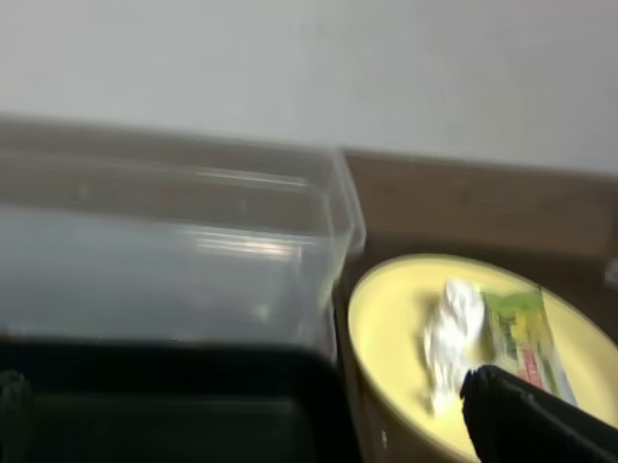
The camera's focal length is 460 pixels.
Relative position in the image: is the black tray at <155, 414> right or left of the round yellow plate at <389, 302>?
left
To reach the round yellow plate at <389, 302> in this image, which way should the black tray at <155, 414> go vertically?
up
